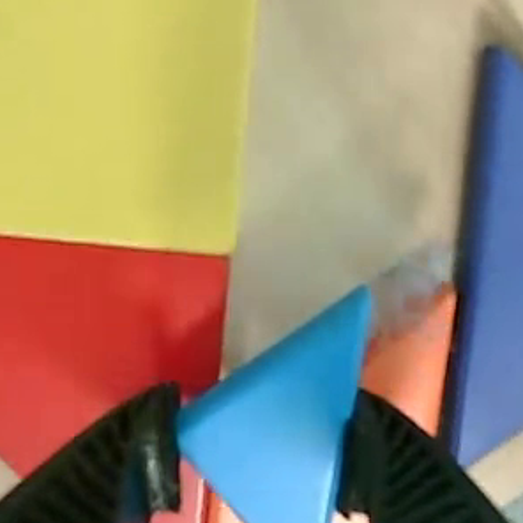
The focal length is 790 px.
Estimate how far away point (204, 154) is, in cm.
11.3
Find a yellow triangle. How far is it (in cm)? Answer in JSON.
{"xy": [73, 108], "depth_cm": 11.1}
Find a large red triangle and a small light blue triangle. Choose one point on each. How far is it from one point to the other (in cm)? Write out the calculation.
Large red triangle: pixel (34, 336), depth ≈ 11.9 cm
Small light blue triangle: pixel (262, 435), depth ≈ 11.2 cm
Gap across the image ≈ 3.7 cm
Depth gap = 11.9 - 11.2 = 0.7 cm
Straight-line distance = √(gap across the image² + depth gap²) = √(3.7² + 0.7²) = 3.8 cm
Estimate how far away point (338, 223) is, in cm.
12.3
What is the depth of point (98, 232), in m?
0.115
